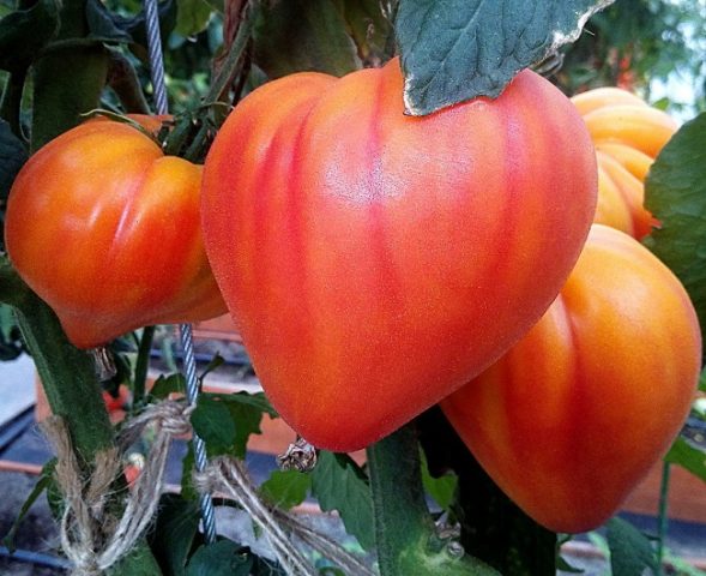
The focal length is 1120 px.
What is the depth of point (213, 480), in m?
0.416
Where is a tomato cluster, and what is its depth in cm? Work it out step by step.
Location: (394, 267)
Edges: (16, 180), (697, 339)
Span in pixels = √((697 - 16)² + (339 - 180)²) = 699 px
True span ≈ 18.9 cm
Distance = focal length · true span / span in pixels = 1120 · 18.9 / 699 = 30.3 cm
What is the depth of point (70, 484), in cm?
40.2
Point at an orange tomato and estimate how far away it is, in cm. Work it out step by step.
Location: (587, 388)
Edges: (520, 505), (659, 263)
Span in pixels = √((659 - 520)² + (505 - 263)²) = 279 px
True span ≈ 8.5 cm
Distance = focal length · true span / span in pixels = 1120 · 8.5 / 279 = 34.1 cm
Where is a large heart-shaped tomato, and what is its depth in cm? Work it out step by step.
Location: (388, 240)
Edges: (237, 323), (586, 132)
Span in pixels = √((586 - 237)² + (323 - 132)²) = 398 px
True span ≈ 10.3 cm
Distance = focal length · true span / span in pixels = 1120 · 10.3 / 398 = 29.0 cm
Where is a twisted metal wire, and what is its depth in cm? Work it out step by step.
Location: (195, 437)
Edges: (183, 324), (210, 543)
Span in pixels = √((210 - 183)² + (543 - 324)²) = 221 px
True span ≈ 8.5 cm
Distance = focal length · true span / span in pixels = 1120 · 8.5 / 221 = 43.1 cm
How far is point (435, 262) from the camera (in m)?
0.282
